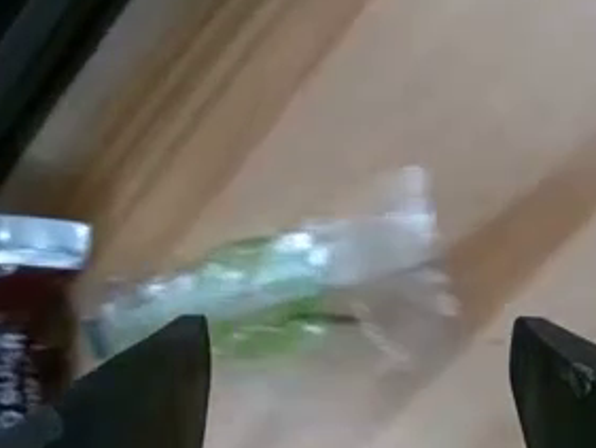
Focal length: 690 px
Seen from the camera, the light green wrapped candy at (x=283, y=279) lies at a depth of 14 cm.
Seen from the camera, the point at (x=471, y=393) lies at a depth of 14 cm.
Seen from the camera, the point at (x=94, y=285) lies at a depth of 15 cm.
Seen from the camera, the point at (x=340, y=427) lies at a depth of 14 cm.
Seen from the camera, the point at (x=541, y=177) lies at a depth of 13 cm.
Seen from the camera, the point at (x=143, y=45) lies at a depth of 14 cm.
